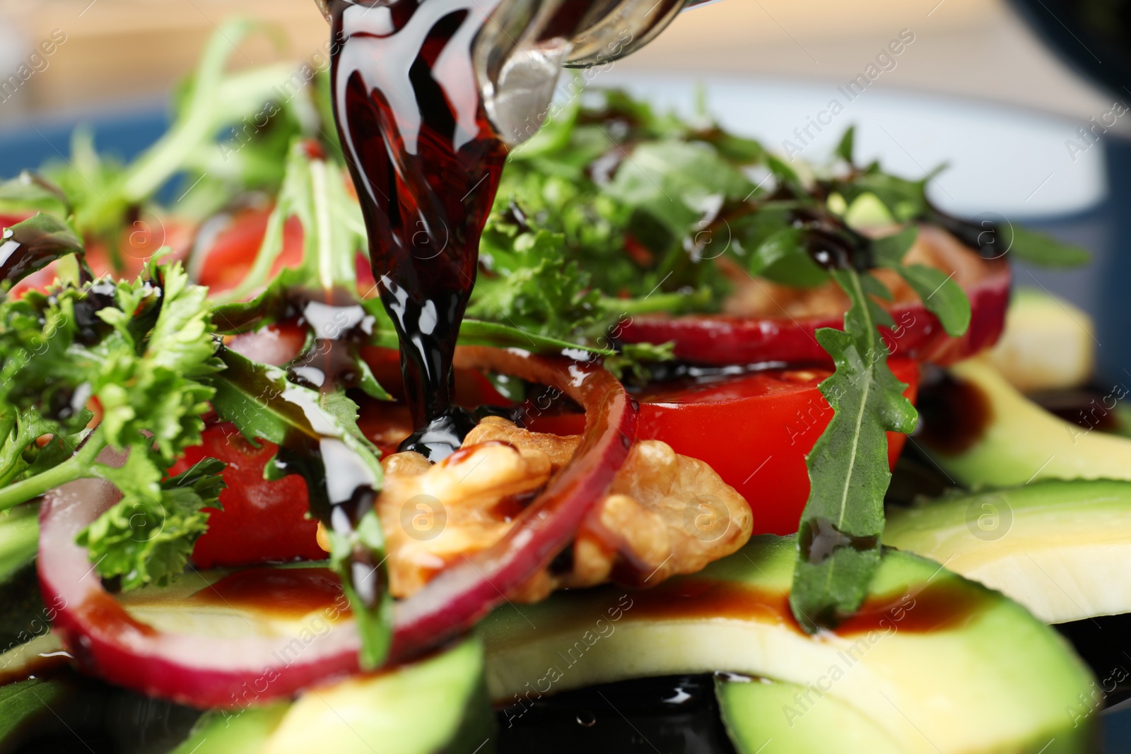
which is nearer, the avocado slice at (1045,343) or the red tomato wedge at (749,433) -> The red tomato wedge.
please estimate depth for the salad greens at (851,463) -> Roughly 13.1 cm.
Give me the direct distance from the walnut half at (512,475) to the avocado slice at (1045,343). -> Roughly 9.3 cm.
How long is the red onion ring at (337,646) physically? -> Roughly 4.8 cm.
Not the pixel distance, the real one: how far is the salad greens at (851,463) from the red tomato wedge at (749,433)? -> Roughly 1.1 cm.
